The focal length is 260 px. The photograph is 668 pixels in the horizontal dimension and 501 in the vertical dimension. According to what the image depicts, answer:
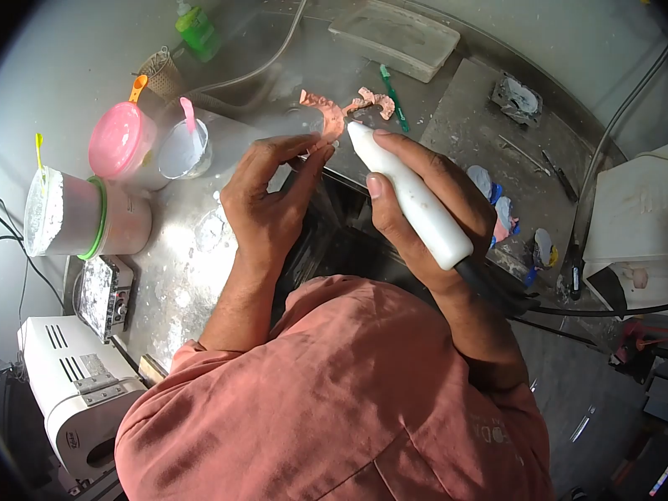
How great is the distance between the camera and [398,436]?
0.458 feet

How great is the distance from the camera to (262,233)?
8.45 inches

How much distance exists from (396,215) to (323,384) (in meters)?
0.131

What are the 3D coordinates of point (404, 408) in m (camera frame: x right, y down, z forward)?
(0.052, 0.120, 0.164)

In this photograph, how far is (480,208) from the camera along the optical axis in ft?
0.470

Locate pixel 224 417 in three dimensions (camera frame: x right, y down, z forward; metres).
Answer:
(-0.079, 0.117, 0.141)

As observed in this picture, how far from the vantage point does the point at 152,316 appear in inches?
19.49

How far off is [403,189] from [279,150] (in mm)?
102

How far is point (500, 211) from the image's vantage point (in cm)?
39.4

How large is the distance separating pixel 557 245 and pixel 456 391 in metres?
0.458

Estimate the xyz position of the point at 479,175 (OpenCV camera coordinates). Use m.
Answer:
(0.264, -0.139, 0.401)

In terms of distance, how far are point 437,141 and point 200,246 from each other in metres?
0.525

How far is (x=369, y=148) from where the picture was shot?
0.170 m

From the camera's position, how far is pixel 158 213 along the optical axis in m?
0.505

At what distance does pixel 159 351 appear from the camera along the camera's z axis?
1.588 feet

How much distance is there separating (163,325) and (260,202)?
49.9 cm

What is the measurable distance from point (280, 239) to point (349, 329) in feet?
0.358

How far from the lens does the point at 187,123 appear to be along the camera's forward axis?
1.347 feet

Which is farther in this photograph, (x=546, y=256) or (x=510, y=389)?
(x=546, y=256)
